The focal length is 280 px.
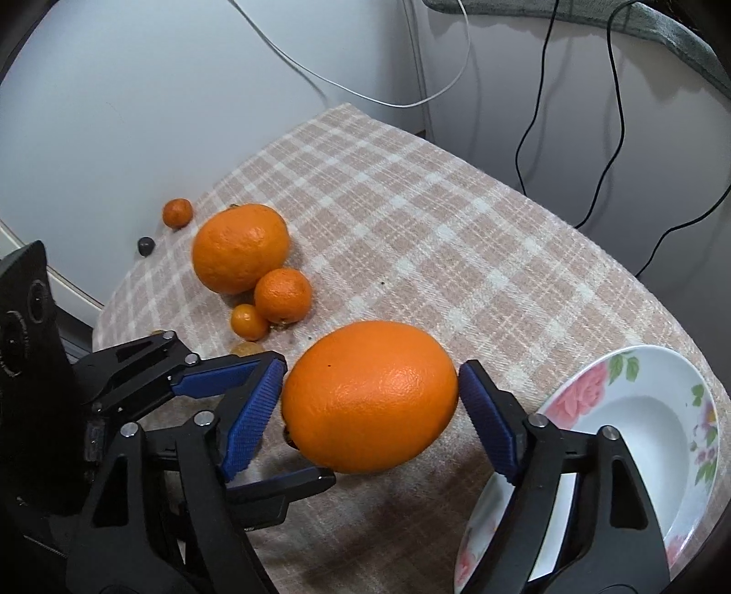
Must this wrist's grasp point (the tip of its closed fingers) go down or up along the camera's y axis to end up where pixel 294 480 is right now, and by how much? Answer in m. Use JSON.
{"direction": "down", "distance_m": 0.029}

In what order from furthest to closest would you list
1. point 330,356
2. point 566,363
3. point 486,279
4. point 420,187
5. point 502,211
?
point 420,187 > point 502,211 > point 486,279 > point 566,363 > point 330,356

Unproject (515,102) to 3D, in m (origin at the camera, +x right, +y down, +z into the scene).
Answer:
(0.199, -0.253, 0.279)

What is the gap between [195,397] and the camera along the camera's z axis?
4.46 inches

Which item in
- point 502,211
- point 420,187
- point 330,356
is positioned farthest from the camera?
point 420,187

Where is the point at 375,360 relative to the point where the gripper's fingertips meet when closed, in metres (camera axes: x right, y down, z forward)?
(0.002, -0.012, -0.035)

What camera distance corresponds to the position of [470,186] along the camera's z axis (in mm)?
201

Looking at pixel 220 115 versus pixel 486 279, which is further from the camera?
pixel 220 115

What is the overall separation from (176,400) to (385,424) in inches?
6.97

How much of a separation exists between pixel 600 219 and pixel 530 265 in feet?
0.864

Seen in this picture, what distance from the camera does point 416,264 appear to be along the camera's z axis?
0.178m

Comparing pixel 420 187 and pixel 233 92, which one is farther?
pixel 233 92

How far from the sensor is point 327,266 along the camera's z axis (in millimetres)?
196

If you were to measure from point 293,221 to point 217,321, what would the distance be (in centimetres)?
10.3

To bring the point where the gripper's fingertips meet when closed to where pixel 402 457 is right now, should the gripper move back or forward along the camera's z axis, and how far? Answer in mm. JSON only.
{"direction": "back", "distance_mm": 40}

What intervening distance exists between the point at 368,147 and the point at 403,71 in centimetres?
23.5

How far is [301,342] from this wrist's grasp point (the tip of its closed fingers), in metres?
0.060

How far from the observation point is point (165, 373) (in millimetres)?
105

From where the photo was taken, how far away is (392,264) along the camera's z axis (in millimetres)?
182

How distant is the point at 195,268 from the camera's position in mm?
164

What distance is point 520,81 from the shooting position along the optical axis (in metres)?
0.246

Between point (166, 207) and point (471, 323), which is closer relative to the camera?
point (471, 323)

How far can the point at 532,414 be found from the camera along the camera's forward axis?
72mm

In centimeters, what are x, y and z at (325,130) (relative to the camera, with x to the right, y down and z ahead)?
(-4.9, -18.6, 29.0)

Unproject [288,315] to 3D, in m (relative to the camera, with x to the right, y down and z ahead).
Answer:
(-0.048, 0.016, 0.165)

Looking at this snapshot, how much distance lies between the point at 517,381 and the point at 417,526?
0.313ft

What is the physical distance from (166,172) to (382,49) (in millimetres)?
342
